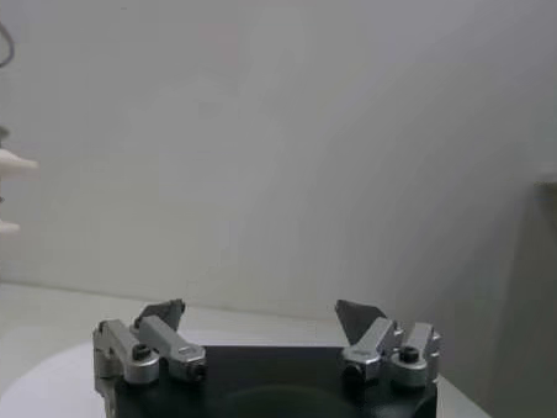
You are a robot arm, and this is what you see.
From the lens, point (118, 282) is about 0.649 meters away.
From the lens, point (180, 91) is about 0.649 meters away.
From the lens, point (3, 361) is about 0.362 meters away.
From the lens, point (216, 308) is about 0.666 meters away.
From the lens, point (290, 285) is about 0.693 meters away.
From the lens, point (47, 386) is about 0.289 meters away.
